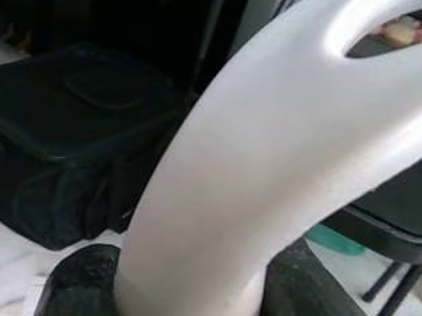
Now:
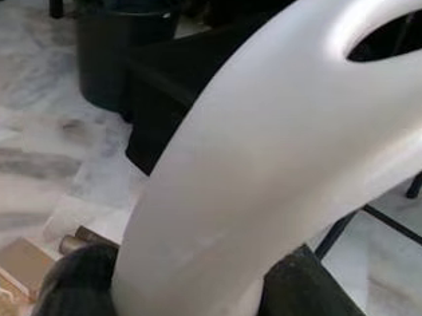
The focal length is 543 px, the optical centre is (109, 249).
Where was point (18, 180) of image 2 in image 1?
out of view
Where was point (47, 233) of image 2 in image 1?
out of view
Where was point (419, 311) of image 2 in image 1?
out of view
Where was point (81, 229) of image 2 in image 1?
out of view
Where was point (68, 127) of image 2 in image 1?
out of view
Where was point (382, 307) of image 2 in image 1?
out of view
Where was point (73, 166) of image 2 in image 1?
out of view
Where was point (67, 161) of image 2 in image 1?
out of view
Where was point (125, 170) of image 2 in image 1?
out of view
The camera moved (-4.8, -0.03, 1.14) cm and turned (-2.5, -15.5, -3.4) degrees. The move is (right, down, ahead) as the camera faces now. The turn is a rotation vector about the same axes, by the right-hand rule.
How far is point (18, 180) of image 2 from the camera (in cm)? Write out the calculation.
Same point in image 1: out of view, so can't triangulate
Estimated depth: about 114.1 cm
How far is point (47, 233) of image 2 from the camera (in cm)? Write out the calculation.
Same point in image 1: out of view, so can't triangulate
Estimated depth: about 103.6 cm
